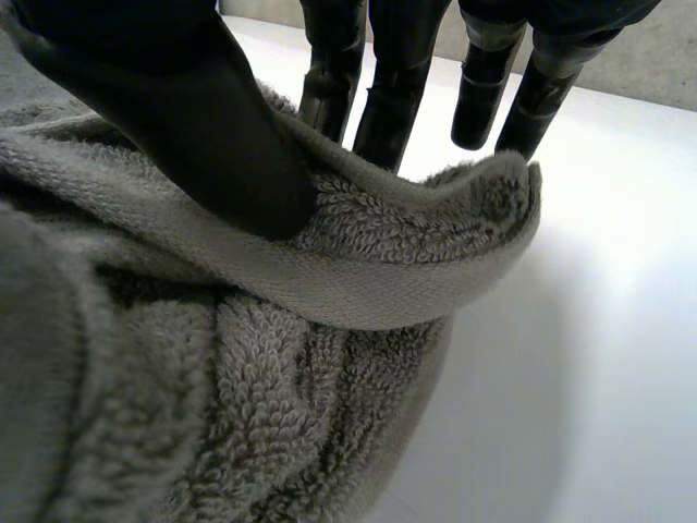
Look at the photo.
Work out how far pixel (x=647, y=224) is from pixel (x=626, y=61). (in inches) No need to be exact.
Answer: 13 inches
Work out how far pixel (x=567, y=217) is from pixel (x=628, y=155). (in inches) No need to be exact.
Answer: 5 inches
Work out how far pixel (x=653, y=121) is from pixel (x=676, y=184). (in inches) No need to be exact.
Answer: 6 inches
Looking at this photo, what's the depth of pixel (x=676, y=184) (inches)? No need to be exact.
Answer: 12 inches
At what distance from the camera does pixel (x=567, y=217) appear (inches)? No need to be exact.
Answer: 10 inches
